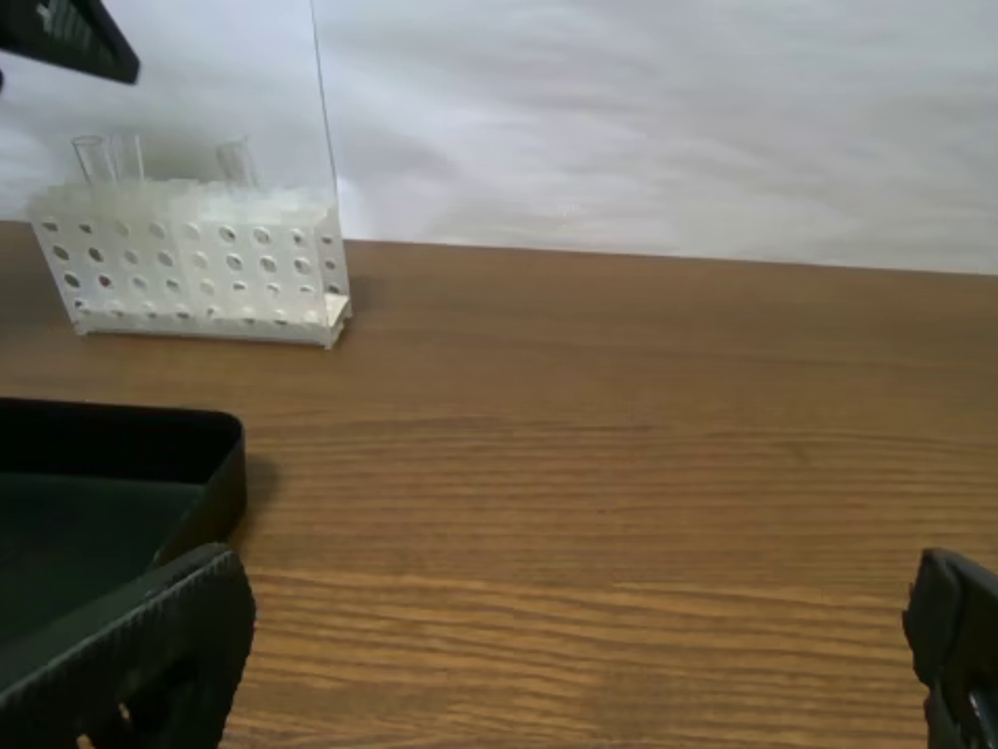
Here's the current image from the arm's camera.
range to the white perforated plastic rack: 43.4 centimeters.
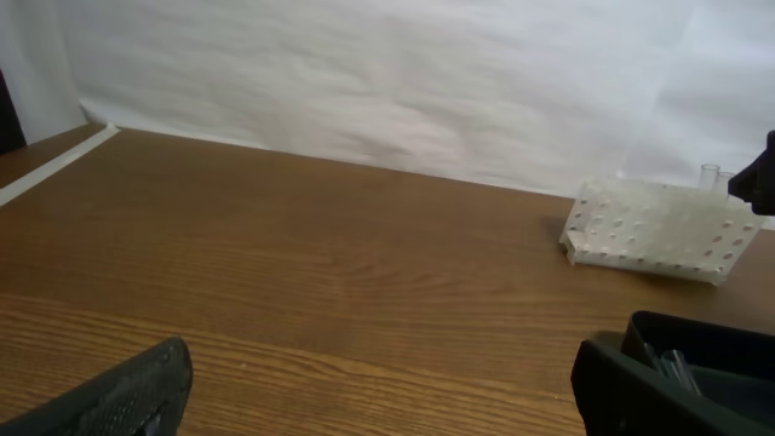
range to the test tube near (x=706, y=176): 57.1 centimeters.
